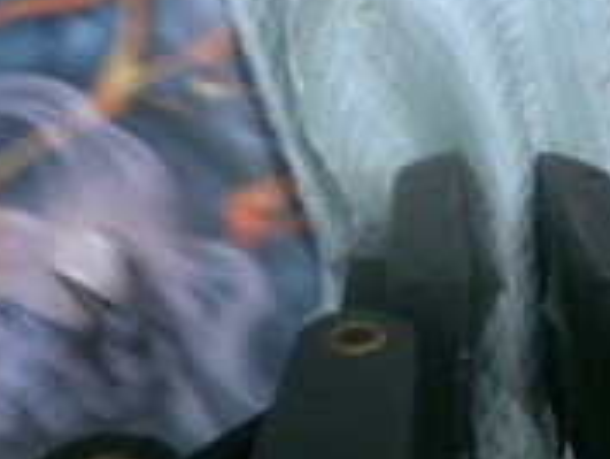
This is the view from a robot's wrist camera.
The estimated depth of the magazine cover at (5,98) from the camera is 0.128 metres.
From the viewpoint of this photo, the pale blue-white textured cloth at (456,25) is 0.093 metres away.
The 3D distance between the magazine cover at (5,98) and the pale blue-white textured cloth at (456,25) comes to 0.076 metres.
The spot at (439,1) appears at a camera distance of 0.094 metres.
